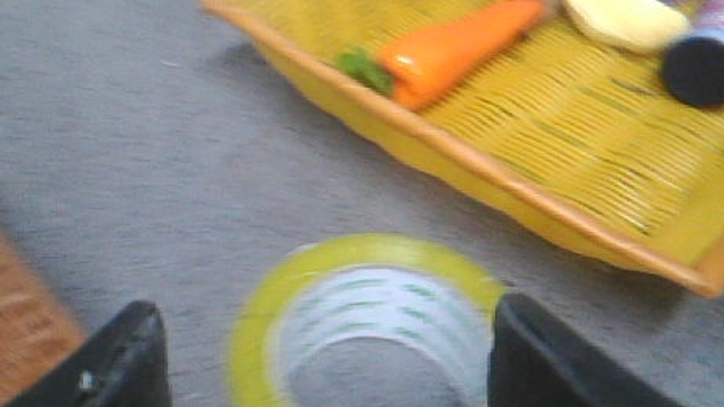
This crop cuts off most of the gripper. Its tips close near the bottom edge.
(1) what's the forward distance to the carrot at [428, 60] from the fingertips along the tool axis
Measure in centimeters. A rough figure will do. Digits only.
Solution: 31
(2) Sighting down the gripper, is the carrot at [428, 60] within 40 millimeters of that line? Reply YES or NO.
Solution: NO
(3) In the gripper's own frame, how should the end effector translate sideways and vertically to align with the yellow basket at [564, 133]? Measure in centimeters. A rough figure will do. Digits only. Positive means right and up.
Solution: 14, -6
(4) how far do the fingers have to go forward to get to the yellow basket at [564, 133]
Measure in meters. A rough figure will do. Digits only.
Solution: 0.31
